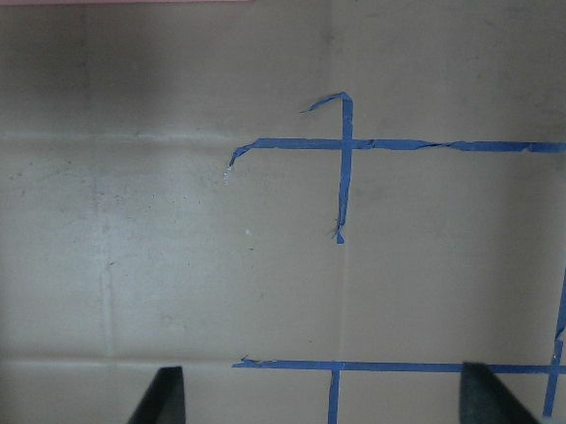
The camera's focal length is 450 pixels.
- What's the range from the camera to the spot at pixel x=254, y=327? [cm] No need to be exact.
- Its depth is about 49 centimeters.
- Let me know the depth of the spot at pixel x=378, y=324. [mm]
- That's 487 millimeters.
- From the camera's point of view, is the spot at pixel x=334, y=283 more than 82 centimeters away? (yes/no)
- No
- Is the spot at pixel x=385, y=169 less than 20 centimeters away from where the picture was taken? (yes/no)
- No
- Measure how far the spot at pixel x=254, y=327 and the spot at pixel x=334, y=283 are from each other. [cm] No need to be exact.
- My estimate is 10 centimeters.
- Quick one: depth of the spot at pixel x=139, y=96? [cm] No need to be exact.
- I'd say 44 centimeters.
